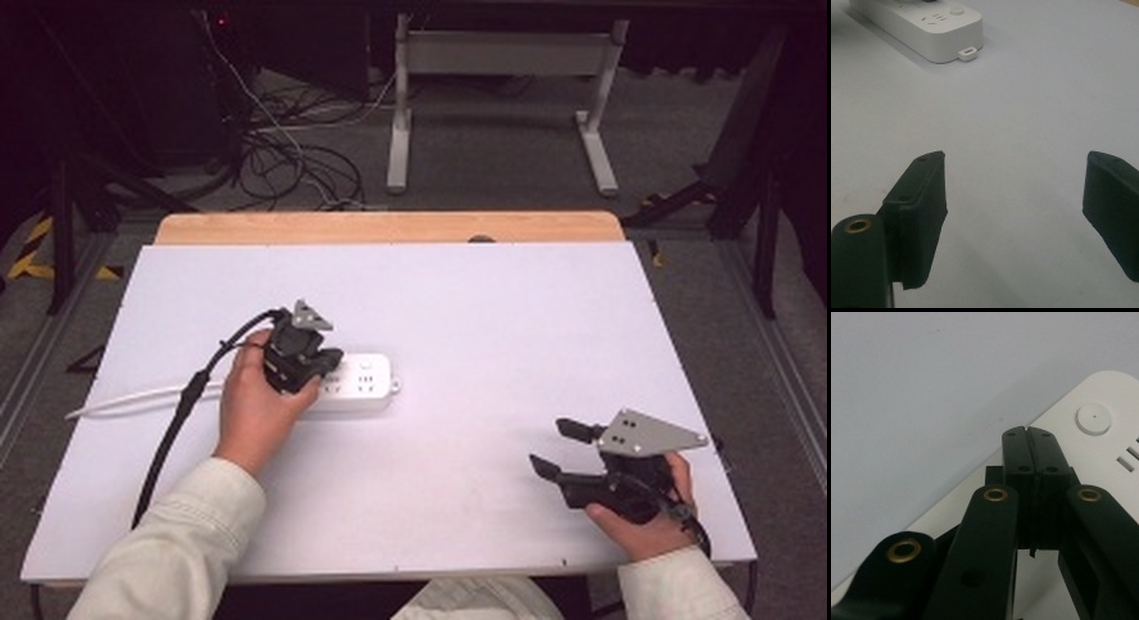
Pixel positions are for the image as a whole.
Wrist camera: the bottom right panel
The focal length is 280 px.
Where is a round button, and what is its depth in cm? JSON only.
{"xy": [1093, 419], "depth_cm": 11.8}
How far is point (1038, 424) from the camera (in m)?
0.119
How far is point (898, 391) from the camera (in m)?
0.165
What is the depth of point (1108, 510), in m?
0.071
